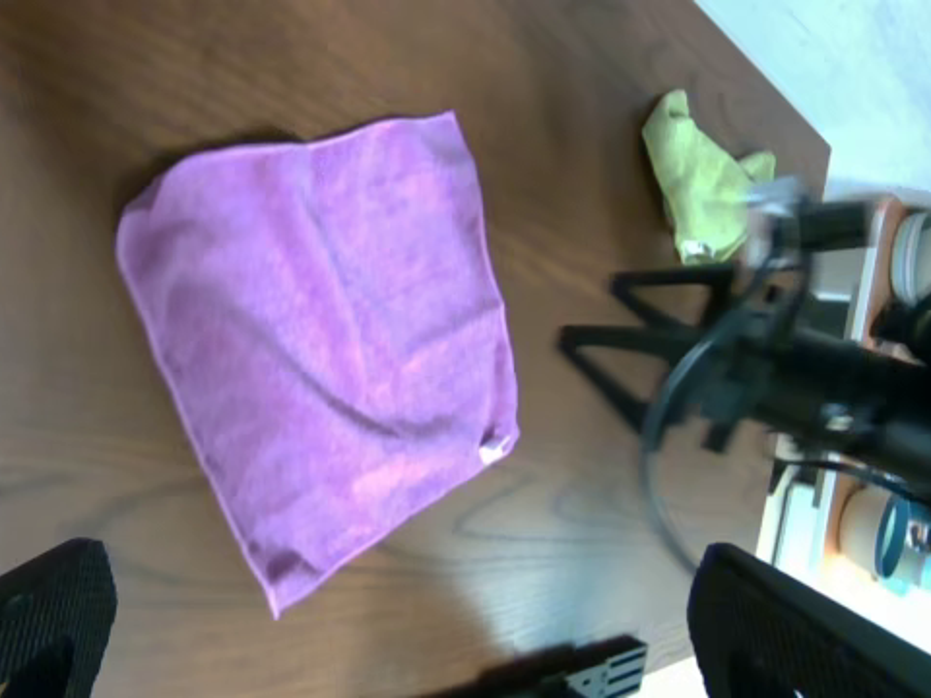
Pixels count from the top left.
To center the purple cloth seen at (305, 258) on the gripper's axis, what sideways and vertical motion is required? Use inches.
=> 2.4 in left / 2.3 in down.
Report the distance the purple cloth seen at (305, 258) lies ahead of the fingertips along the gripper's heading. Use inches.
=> 13.2 in.
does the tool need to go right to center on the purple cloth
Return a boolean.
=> False
